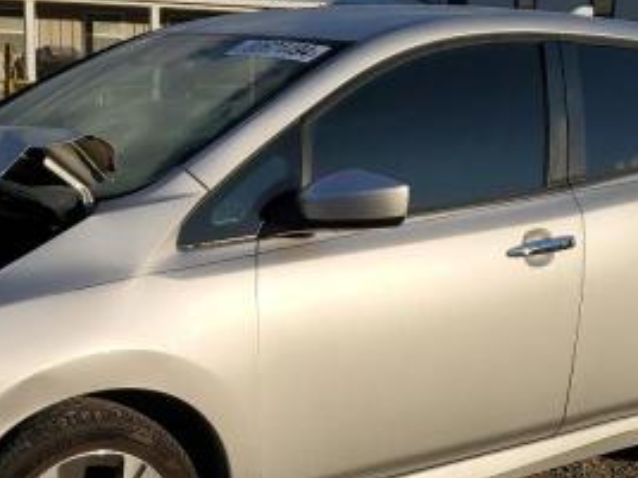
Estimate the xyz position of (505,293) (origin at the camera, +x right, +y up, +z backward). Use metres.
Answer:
(0.56, -0.17, -3.91)

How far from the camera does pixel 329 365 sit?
3.51 metres

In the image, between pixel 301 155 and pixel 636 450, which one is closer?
pixel 301 155

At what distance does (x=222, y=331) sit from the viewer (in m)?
3.29

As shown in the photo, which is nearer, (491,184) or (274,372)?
(274,372)

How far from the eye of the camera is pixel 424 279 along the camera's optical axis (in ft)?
12.2

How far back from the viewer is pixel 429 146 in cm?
394

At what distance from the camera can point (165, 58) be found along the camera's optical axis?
14.4 feet

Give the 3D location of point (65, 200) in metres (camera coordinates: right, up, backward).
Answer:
(-0.67, 0.10, -3.35)

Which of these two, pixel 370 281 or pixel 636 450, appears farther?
pixel 636 450

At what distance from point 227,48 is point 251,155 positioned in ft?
2.72

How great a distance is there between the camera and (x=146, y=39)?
4.80m

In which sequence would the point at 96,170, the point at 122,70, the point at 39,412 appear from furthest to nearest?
the point at 122,70 > the point at 96,170 > the point at 39,412

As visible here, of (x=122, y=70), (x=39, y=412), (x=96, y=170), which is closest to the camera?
(x=39, y=412)

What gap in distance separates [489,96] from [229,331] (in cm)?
132

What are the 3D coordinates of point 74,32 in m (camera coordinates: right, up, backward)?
(-7.13, 6.03, -37.24)

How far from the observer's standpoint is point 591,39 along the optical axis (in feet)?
14.8

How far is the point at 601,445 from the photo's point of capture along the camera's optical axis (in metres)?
4.41

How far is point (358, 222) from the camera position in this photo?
3.42 m

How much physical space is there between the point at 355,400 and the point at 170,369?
25.0 inches

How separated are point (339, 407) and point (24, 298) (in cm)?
99

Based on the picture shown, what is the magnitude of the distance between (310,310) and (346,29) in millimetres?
1069

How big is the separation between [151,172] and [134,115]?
1.79 feet
